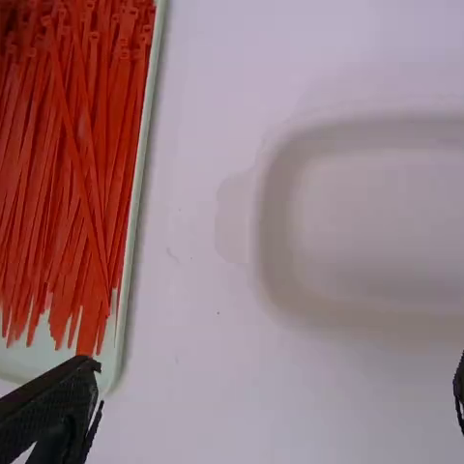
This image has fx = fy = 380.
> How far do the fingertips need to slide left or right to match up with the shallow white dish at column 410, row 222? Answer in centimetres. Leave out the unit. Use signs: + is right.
8.9
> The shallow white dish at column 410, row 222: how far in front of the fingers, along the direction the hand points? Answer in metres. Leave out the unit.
0.163
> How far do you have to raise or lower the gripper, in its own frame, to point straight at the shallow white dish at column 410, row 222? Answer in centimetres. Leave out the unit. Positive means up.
-3.0
